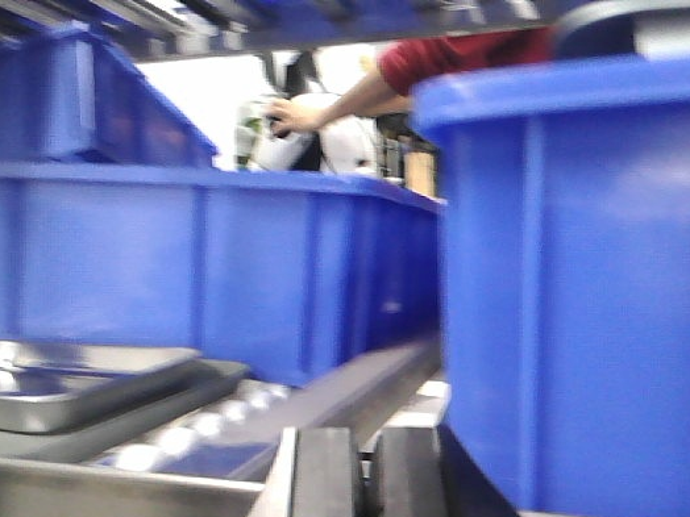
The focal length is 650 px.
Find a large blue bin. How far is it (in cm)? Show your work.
Pixel: (611, 183)
Opposite edges: (596, 61), (596, 515)
Span in pixels = 515 - 61 = 454 px
Physical span ≈ 15.8 cm
Depth = focal length * physical span / span in pixels = 650 * 15.8 / 454 = 22.6 cm
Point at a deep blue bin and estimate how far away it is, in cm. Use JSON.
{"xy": [58, 95], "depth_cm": 75.7}
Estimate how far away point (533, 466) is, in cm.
24.4
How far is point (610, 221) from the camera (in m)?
0.226
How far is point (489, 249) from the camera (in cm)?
24.3
